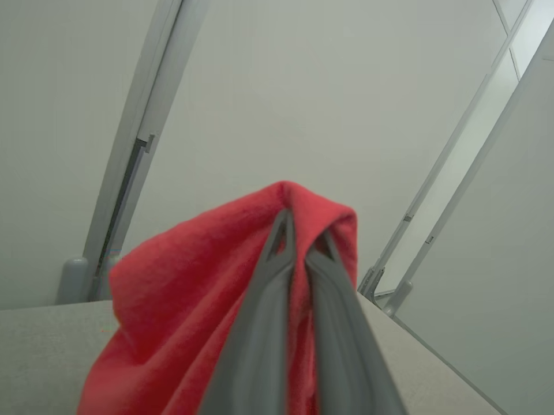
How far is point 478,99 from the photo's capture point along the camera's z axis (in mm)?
949

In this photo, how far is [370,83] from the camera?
0.722 meters

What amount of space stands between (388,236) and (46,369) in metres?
1.112

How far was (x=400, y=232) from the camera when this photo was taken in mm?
1180

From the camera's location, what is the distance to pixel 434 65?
2.625 feet

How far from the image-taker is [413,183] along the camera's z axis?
3.424ft

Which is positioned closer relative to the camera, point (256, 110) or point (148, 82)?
point (148, 82)

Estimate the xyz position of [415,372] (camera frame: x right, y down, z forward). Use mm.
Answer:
(223, 268, 437)

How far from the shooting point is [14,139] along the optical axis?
0.422 m

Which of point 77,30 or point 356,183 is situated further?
point 356,183

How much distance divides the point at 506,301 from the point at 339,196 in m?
0.611

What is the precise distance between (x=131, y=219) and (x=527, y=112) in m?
1.117

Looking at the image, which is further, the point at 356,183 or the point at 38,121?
the point at 356,183

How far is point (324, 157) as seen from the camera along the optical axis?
759 mm

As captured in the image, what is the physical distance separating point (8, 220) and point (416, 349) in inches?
28.44

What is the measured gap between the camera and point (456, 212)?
35.39 inches

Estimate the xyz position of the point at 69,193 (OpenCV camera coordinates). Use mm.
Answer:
(-344, -24, 496)
